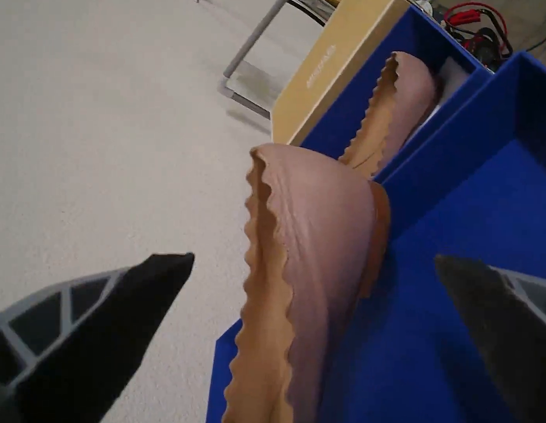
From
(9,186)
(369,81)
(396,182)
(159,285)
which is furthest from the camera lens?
(369,81)

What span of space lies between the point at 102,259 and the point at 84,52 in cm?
34.6

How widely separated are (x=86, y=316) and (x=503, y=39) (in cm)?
176.2

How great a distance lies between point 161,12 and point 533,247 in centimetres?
83.5

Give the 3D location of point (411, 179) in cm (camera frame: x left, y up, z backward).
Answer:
(-7.4, 1.6, -19.6)

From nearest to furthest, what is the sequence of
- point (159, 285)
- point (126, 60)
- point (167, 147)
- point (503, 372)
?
point (503, 372) → point (159, 285) → point (167, 147) → point (126, 60)

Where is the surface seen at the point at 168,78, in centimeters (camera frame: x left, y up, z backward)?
(18.2, 22.4, -63.4)

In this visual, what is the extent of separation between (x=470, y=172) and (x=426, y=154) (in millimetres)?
31

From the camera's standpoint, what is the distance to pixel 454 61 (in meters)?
0.39

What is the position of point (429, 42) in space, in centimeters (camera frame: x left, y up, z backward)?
(-17.7, 19.1, -39.3)

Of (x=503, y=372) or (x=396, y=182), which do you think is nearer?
(x=503, y=372)

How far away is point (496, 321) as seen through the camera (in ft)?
0.27

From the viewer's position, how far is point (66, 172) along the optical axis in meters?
0.41

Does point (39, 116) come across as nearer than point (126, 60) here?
Yes

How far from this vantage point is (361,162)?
1.552ft

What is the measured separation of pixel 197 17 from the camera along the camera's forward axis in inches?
33.74

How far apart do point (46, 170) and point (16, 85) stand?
134 mm

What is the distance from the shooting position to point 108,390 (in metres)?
0.08

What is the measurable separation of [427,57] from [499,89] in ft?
0.95

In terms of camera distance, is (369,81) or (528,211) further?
(369,81)

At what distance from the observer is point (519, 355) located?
0.242 ft

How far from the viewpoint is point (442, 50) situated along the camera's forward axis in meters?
0.40

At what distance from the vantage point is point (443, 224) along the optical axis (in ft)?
0.66
